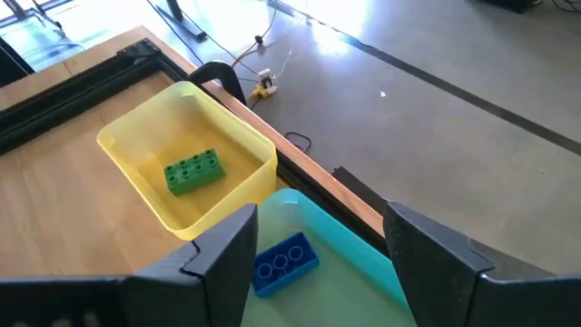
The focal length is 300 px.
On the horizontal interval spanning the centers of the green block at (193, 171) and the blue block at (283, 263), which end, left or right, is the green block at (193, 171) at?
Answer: Left
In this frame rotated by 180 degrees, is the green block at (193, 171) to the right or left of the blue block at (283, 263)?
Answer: Right
